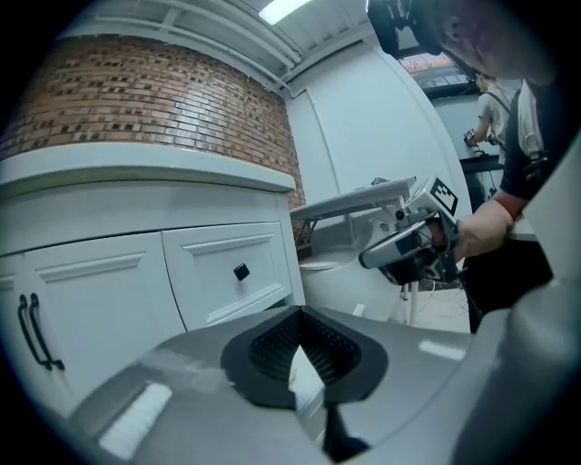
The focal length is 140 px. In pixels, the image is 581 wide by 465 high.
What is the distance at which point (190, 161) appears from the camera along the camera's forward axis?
0.199m

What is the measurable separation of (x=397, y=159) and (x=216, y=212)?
3.997 ft

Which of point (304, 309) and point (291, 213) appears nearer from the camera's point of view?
point (304, 309)

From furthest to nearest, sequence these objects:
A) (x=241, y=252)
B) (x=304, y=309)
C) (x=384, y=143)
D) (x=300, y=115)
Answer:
(x=300, y=115), (x=384, y=143), (x=241, y=252), (x=304, y=309)

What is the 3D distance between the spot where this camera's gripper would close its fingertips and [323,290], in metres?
0.626

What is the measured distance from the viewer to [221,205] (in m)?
0.275

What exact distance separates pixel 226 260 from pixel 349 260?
54.6 centimetres

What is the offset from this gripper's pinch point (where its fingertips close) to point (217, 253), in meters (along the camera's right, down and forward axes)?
(-0.159, -0.014, 0.144)

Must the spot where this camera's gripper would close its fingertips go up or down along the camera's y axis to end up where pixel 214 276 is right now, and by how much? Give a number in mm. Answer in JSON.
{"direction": "down", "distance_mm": 30}

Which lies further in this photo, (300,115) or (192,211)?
(300,115)

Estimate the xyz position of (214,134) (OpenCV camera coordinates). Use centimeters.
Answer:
(-49.6, -63.3, 69.1)

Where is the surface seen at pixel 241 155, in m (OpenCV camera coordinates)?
(-0.352, -0.535, 0.828)

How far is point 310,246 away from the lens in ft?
4.001

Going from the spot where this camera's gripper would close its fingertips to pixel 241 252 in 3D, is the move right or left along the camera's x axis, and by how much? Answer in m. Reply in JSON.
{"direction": "left", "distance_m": 0.124}

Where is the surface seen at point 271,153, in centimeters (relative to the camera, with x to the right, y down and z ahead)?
(-17.5, -68.4, 105.0)

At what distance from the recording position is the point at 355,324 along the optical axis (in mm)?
67

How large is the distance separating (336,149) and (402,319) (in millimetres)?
1328

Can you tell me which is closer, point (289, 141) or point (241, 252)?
point (241, 252)

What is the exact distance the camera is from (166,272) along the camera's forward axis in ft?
0.583

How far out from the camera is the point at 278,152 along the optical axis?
1110 millimetres

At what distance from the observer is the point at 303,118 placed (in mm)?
1198

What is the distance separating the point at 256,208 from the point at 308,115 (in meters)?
1.449

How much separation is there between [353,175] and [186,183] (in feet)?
3.741

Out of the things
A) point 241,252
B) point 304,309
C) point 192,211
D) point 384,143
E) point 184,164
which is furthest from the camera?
point 384,143

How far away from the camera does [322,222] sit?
3.857ft

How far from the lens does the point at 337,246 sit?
113.2 cm

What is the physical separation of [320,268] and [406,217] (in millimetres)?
512
